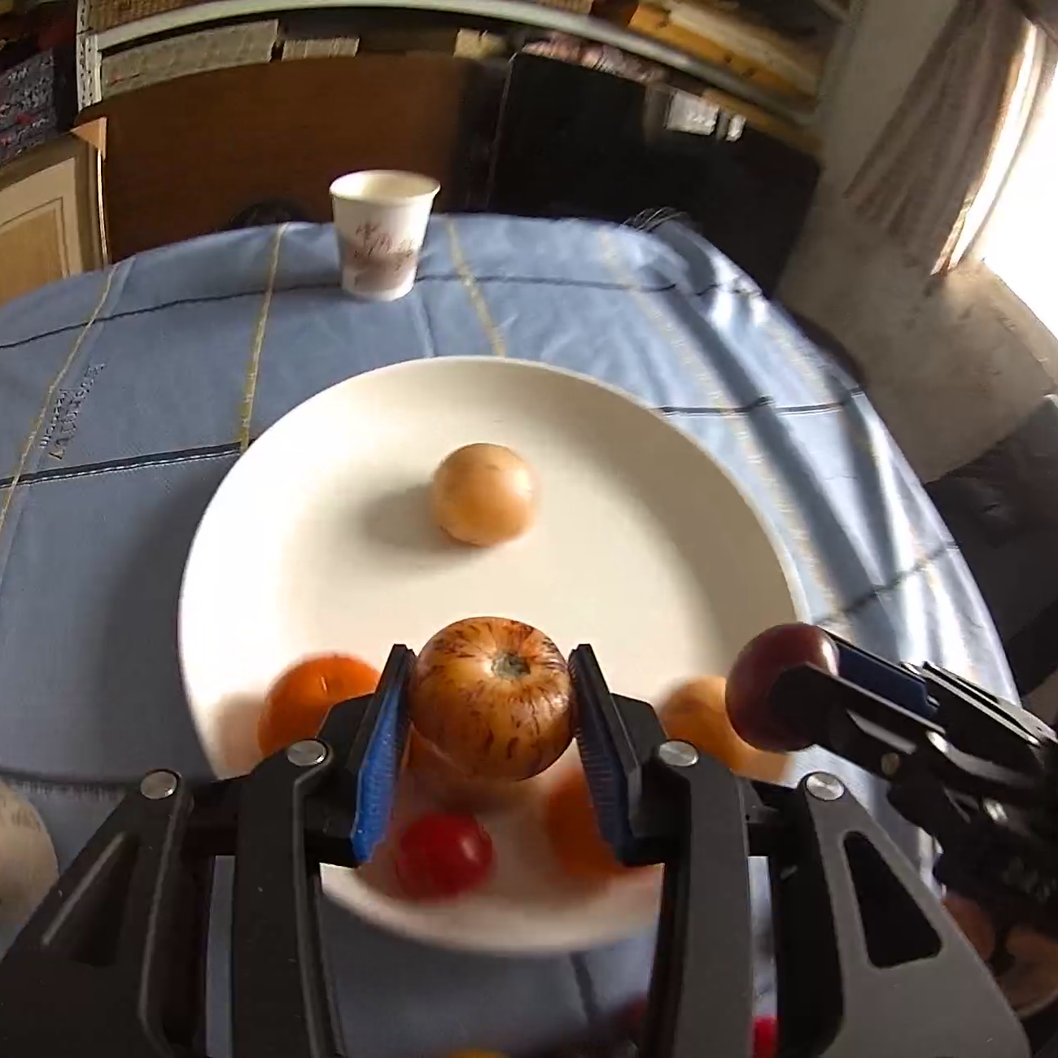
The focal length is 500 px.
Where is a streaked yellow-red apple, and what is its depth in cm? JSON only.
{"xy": [492, 706], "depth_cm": 9.7}
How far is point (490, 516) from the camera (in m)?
0.202
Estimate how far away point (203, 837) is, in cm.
6.2
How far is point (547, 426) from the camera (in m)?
0.254
